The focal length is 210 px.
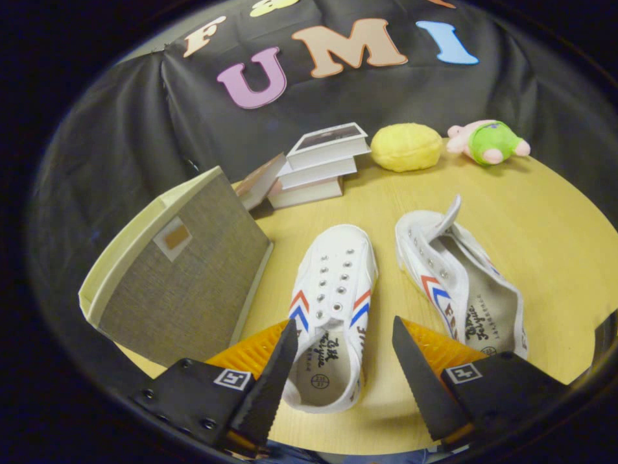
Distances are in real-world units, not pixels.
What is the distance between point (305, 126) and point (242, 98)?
34.6 centimetres

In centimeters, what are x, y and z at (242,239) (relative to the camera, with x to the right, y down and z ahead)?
(-10.1, 1.2, 30.9)

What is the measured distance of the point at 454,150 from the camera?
1.161ft

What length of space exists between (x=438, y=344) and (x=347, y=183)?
435mm

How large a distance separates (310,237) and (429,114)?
27.68 inches

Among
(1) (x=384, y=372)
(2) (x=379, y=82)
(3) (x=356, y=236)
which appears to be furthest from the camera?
(2) (x=379, y=82)

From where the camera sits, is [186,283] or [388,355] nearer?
[388,355]

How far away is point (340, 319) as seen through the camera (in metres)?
0.165

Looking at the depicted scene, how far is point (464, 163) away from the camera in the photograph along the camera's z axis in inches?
14.64

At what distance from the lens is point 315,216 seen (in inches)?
15.88

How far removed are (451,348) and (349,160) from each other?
40.0 cm

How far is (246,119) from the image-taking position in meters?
0.803

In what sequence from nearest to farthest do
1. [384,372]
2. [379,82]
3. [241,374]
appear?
[241,374] < [384,372] < [379,82]

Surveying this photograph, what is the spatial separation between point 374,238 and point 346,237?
0.064m

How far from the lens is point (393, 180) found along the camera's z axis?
16.34 inches

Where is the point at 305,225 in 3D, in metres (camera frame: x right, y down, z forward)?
(-0.008, -0.014, 0.389)

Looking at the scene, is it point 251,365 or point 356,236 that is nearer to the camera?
point 251,365

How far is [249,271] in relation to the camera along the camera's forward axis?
31.1 cm

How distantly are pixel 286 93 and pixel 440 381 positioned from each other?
0.992 meters

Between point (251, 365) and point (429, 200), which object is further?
point (429, 200)

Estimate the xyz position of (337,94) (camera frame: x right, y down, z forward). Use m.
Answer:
(0.081, -0.619, 0.663)

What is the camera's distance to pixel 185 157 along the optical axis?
2.968 feet

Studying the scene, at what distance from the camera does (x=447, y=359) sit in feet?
0.224
